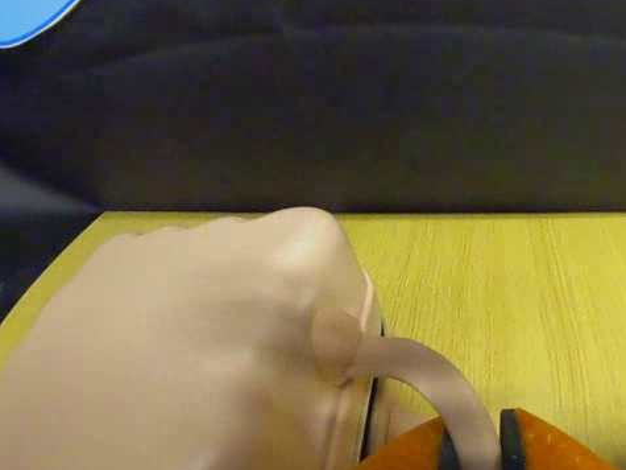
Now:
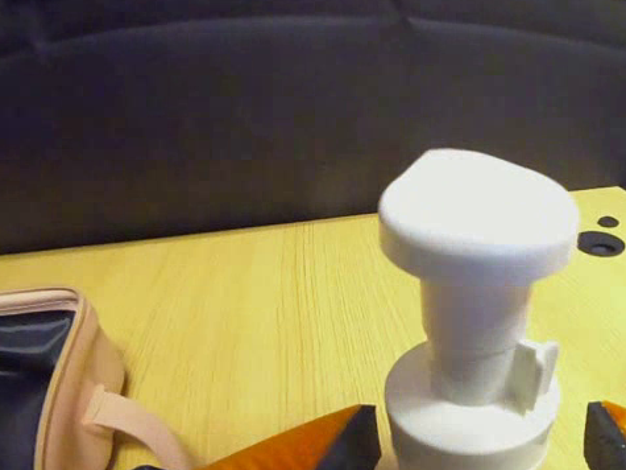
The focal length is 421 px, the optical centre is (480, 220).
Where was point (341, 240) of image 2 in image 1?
[586, 243]
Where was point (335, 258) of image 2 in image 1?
[582, 260]
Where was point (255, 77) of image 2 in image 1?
[544, 88]
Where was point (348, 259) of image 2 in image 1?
[594, 263]
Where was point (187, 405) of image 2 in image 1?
[456, 386]
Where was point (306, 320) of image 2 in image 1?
[566, 316]
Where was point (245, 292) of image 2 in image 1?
[508, 281]
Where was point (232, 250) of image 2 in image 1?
[490, 235]
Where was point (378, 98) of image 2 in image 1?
out of view
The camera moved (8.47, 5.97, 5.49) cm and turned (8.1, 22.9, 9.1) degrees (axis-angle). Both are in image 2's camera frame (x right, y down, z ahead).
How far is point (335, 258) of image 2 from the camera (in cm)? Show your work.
Match in image 1: (582, 260)
Lens distortion: too large to triangulate
Depth ~ 37.2 cm
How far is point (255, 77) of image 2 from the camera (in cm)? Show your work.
Match in image 1: (544, 88)
Lens distortion: too large to triangulate
Depth ~ 29.7 cm
